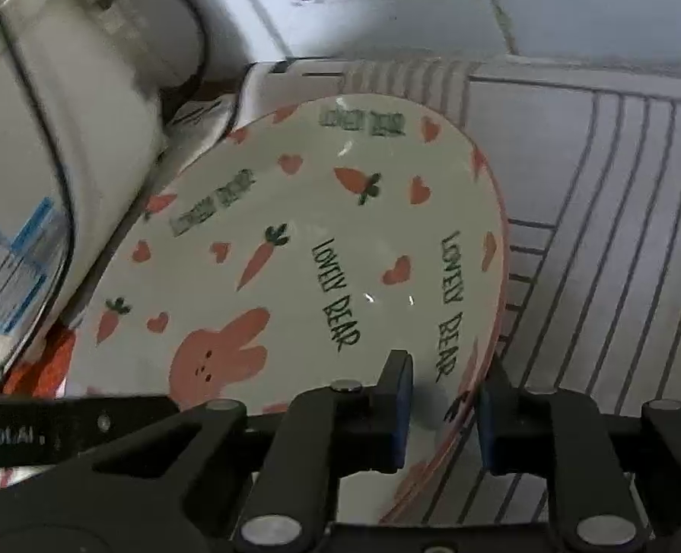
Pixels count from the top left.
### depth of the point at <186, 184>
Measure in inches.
10.9 in

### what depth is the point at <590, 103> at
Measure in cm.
20.7 cm

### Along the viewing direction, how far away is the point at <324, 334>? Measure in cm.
19.6 cm

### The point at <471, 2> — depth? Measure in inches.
9.5 in

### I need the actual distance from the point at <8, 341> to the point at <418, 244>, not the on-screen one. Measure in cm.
26.4 cm

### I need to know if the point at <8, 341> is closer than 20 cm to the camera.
nope

